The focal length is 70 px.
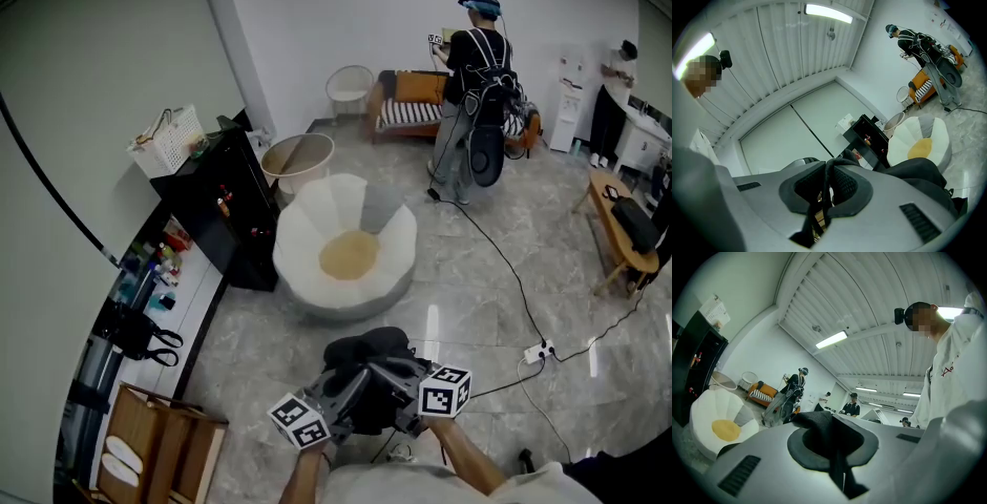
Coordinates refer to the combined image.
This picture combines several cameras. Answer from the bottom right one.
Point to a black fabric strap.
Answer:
[820,425]

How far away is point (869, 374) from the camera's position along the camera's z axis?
118.70 inches

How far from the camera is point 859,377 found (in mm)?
3309

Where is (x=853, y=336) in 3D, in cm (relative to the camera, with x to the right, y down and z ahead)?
(60.0, -105.5, 172.1)

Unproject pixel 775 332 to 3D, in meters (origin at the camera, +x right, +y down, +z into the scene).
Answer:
(-2.164, -1.790, 2.294)

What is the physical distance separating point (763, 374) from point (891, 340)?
403.4cm

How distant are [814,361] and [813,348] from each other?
0.603m

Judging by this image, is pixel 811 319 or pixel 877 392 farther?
pixel 877 392

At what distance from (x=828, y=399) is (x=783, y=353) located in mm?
3179

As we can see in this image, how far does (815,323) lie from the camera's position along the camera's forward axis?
1.965 m

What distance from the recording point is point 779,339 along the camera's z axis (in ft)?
8.023

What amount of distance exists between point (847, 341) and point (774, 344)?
2.668 m

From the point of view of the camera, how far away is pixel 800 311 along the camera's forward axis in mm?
1699

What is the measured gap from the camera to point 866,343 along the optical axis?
1.844 metres

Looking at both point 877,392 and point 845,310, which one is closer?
point 845,310

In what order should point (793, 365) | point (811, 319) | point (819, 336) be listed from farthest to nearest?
point (793, 365) > point (819, 336) > point (811, 319)

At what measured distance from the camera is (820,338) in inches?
98.19

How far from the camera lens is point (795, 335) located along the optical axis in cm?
268.1
